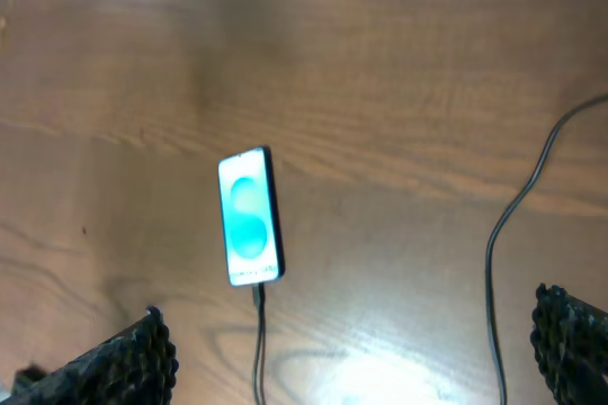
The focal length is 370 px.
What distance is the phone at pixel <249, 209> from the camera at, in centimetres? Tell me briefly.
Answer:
About 43.8 cm.
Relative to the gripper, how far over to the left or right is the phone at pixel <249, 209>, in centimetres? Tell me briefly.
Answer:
11.1 cm to the left, roughly.
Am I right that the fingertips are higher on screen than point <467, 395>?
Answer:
Yes.
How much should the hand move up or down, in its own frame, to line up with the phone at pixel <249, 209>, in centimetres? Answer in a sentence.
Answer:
Go 12.1 cm down.
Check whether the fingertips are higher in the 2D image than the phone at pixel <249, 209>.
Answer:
No.
